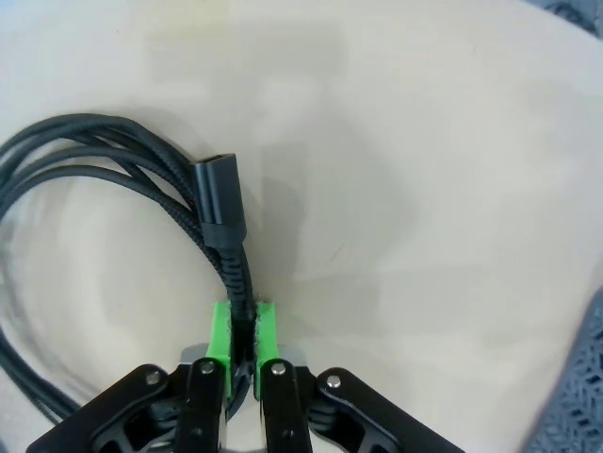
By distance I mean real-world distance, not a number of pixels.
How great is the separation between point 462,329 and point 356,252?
8.0 cm

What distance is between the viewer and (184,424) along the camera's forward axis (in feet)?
0.242

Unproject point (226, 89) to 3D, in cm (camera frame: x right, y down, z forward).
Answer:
(-2.9, -5.7, 12.5)

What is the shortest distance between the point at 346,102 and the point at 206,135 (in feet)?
0.188

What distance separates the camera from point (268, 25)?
0.389ft

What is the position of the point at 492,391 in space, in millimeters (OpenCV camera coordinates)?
(129, 105, 191)

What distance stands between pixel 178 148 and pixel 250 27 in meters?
0.057

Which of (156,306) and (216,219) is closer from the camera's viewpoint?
(216,219)

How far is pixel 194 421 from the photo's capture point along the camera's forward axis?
75mm

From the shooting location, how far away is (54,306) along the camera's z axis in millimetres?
145

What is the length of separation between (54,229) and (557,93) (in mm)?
264

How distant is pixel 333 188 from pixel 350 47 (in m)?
0.059

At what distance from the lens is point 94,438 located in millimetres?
64

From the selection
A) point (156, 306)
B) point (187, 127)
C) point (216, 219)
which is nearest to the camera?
point (216, 219)

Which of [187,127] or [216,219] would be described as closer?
[216,219]

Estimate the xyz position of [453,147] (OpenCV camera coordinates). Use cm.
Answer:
(6.8, -3.9, 14.0)

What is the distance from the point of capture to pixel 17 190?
0.122 meters

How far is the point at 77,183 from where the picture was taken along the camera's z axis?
0.129m

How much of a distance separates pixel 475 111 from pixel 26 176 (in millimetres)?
209

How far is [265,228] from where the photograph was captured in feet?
0.471

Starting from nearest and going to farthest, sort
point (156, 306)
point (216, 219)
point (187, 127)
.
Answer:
point (216, 219)
point (187, 127)
point (156, 306)

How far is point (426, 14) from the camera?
0.397ft

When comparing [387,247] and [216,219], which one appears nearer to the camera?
[216,219]
